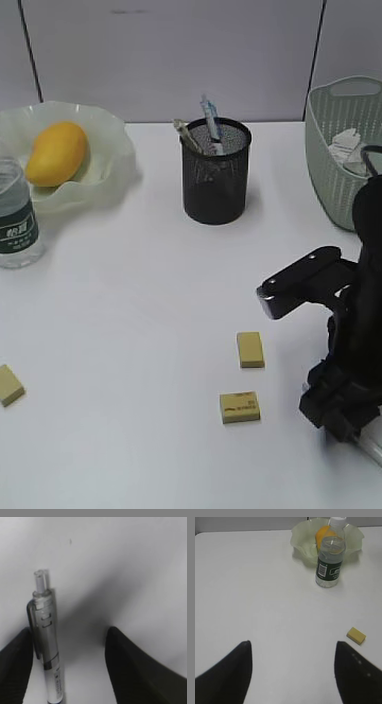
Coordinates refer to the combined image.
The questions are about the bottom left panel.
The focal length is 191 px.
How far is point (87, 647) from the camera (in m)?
0.13
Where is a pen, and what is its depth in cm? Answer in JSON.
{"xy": [46, 646], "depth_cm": 11.3}
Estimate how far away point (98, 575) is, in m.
0.10
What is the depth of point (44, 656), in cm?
11.8
